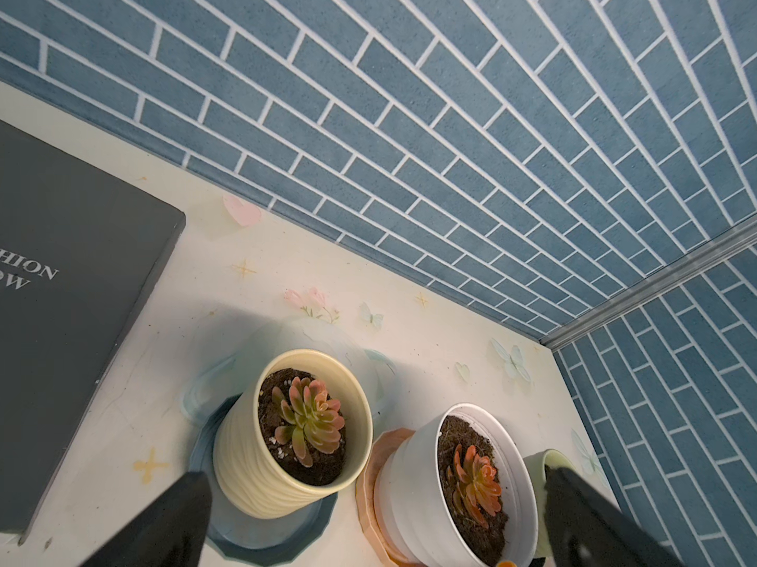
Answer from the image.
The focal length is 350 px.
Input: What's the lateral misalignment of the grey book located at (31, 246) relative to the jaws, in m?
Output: It's 0.275 meters to the left.
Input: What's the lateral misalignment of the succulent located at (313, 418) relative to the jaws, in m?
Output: It's 0.051 meters to the left.
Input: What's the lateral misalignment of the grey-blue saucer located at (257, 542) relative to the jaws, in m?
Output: It's 0.099 meters to the left.
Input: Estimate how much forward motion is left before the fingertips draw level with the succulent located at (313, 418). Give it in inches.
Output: Something like 5.2 inches.
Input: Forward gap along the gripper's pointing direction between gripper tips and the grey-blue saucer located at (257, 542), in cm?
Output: Estimated 10.0 centimeters.
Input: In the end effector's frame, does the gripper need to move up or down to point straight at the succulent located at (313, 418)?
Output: It's down.
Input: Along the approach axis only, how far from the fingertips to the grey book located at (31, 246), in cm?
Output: 19.4 centimeters ahead.
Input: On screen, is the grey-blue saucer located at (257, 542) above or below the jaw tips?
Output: The grey-blue saucer located at (257, 542) appears below the jaw tips in the photo.
